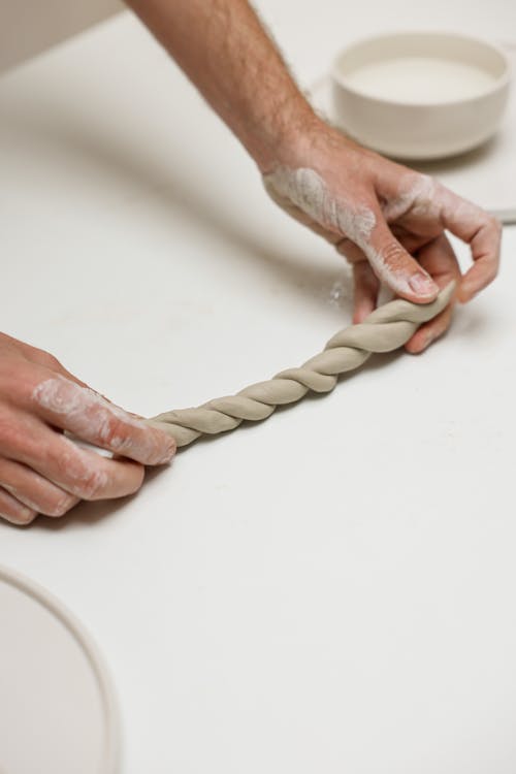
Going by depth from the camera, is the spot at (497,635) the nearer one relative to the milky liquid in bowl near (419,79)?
Yes.
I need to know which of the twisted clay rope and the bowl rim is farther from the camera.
I'd go with the bowl rim.
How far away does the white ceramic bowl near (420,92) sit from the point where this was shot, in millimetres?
1146mm or so.
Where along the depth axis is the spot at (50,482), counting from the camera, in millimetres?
Somewhere near 844mm.
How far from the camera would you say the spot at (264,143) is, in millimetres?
I'd say 987mm.
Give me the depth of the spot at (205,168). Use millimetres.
About 1143mm from the camera.
